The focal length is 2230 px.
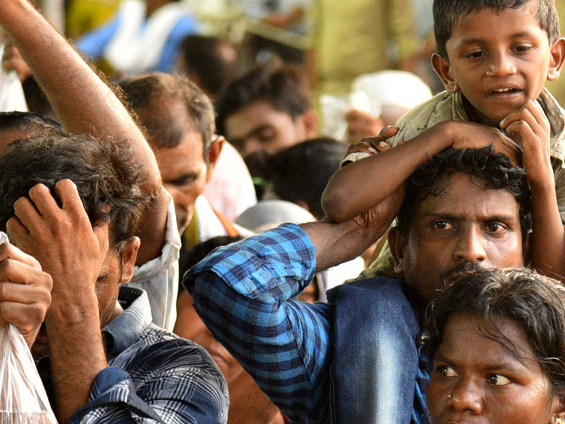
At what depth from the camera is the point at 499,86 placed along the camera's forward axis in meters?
5.20

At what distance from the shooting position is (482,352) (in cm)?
422

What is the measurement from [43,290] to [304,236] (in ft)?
4.02

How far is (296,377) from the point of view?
4772 mm

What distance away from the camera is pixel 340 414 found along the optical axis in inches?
186

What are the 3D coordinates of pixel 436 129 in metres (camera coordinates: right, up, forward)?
(0.35, 0.19, 5.09)

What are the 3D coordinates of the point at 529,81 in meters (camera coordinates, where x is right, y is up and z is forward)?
(0.58, 0.31, 5.24)

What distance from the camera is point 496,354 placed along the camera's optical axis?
421 cm

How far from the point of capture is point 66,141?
14.9 feet

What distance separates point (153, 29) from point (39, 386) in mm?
11904

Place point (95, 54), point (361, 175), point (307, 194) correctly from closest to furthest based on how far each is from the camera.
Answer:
point (361, 175) < point (307, 194) < point (95, 54)

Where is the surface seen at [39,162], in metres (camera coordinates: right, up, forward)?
(-0.48, 0.10, 4.43)

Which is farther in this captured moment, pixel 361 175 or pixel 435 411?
pixel 361 175

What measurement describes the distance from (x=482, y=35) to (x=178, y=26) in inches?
412

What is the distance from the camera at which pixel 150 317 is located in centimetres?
483

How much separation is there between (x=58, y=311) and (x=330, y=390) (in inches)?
33.0

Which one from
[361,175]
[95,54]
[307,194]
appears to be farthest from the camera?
[95,54]

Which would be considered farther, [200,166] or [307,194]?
[307,194]

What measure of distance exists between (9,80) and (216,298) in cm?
280

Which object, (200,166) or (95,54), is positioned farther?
(95,54)

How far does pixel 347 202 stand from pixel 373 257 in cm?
169

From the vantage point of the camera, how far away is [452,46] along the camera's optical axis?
17.7 ft

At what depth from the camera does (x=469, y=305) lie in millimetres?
4325
